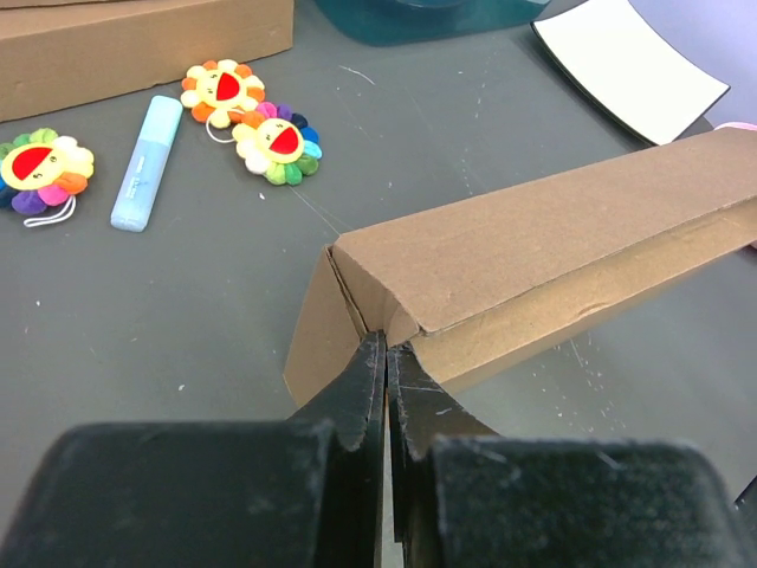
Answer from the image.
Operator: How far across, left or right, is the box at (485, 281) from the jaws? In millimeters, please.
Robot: 31 mm right
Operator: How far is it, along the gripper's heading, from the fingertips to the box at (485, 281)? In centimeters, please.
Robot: 1.3 cm
